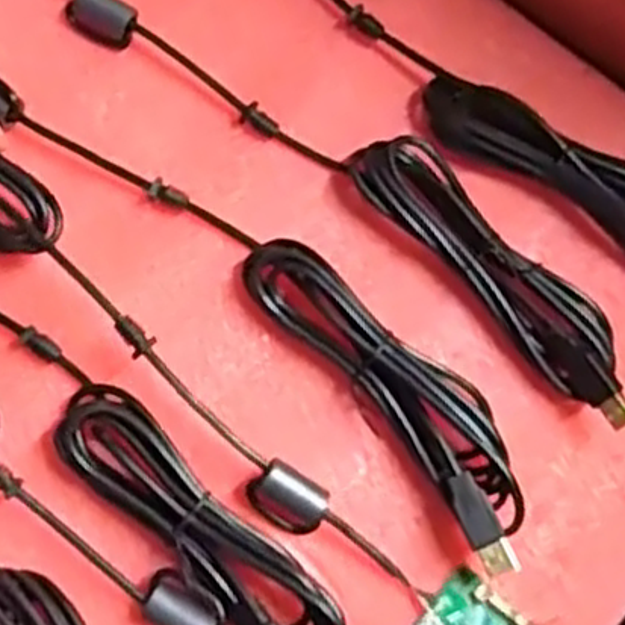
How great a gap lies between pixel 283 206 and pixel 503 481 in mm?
156

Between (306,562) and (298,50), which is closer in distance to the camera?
(306,562)

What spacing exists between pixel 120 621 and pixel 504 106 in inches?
11.22

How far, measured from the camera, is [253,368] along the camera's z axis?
0.47 m

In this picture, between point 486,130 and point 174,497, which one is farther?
point 486,130

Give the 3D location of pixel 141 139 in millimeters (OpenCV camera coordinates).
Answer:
(-81, -81, 482)

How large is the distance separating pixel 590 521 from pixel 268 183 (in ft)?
0.68

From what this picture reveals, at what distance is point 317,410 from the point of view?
18.27 inches

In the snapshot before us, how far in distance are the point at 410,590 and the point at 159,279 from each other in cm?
17.4

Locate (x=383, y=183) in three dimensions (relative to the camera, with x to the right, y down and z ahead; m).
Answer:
(0.033, -0.060, 0.478)

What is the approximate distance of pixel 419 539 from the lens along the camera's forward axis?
456 mm

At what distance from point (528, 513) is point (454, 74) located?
0.21 meters

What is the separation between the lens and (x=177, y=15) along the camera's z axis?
0.50 meters

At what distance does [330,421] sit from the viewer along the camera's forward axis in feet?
1.52

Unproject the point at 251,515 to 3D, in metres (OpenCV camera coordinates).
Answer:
(-0.026, 0.087, 0.452)

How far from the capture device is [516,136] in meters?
0.48

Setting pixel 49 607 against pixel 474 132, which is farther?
pixel 474 132

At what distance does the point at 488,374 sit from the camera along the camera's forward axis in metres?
0.48

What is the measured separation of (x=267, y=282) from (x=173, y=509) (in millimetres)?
105

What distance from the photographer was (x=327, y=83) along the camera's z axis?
0.50 m

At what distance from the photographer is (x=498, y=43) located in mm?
515
